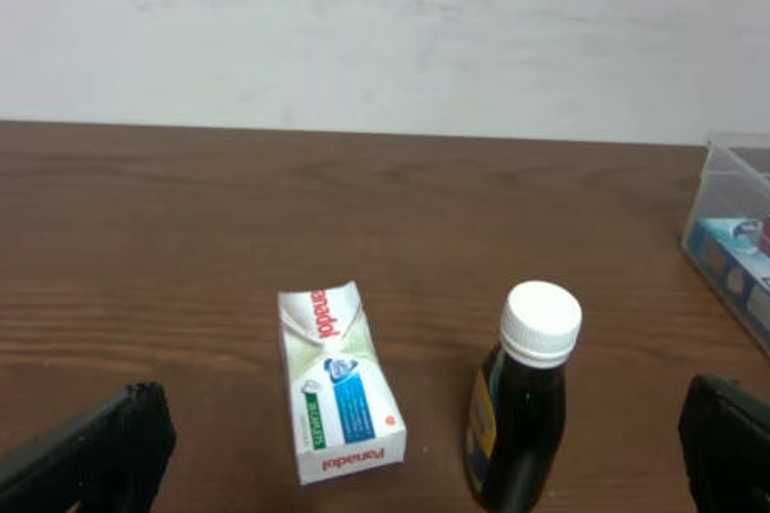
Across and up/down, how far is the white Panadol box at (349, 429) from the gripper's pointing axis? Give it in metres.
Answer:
You'd move 0.029m left and 0.125m down.
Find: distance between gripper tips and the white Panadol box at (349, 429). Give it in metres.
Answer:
It's 0.168m.
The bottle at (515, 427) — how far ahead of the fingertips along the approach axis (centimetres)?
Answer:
Approx. 8.9cm.
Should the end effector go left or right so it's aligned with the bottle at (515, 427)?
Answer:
I'd say right.
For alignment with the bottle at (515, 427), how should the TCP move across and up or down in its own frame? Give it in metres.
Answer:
Go 0.042m right and 0.103m down.
